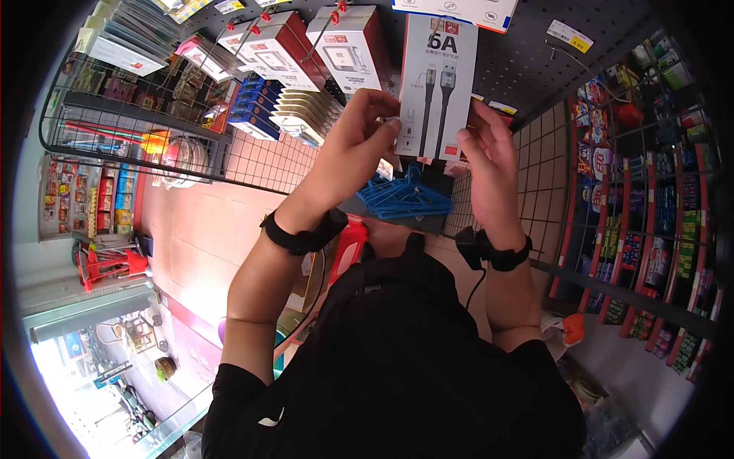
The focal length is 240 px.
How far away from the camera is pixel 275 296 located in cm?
26.8

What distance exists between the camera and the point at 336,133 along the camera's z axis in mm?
215

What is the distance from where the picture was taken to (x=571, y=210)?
43.72 inches

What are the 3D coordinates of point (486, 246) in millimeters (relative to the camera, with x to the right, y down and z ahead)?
(154, 21, 289)

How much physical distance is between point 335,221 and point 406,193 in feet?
3.139

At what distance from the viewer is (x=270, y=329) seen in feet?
0.904

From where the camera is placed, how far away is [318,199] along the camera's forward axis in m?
0.229

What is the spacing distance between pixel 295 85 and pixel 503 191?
409 mm

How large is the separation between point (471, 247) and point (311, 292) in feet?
2.136

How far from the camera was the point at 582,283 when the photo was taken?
1.092 metres

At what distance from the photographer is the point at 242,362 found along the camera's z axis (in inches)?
9.34

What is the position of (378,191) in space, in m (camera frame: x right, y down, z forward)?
(0.039, -0.210, 1.242)

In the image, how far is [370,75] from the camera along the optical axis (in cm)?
30.3

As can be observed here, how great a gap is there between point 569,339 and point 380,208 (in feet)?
4.781

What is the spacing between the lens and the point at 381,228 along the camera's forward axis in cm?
143.3

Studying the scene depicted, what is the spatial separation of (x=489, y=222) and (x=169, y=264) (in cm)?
286.5

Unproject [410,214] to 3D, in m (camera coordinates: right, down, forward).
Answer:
(0.210, -0.091, 1.265)

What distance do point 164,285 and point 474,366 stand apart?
3060 mm
